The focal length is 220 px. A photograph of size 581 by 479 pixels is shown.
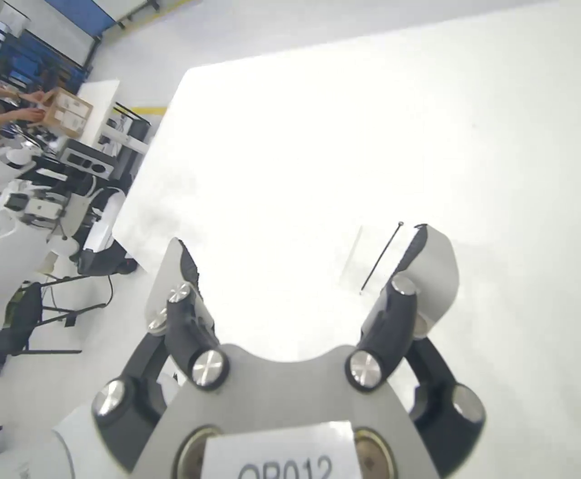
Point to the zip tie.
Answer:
(381, 260)

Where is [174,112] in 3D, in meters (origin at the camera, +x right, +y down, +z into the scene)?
(-0.360, -0.349, 0.607)

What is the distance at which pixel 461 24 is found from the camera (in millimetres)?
273

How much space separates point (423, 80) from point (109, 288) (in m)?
2.718

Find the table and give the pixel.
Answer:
(294, 113)

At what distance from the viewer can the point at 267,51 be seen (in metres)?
1.491

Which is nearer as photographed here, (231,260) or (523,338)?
(523,338)

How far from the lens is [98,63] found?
10.911 feet

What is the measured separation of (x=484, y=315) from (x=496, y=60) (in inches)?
11.74

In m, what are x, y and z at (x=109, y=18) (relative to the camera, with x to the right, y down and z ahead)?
(-2.782, -3.149, 2.991)

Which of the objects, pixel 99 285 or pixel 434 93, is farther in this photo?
pixel 99 285

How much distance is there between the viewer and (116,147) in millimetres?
2324

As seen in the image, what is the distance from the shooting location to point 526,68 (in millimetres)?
232

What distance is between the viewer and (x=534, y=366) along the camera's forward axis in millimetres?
181

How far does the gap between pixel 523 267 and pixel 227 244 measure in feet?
1.326

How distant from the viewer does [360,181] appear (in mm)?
299

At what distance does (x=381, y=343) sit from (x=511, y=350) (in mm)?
232

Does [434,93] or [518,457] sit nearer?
[518,457]

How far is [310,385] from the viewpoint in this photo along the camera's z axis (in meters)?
0.056
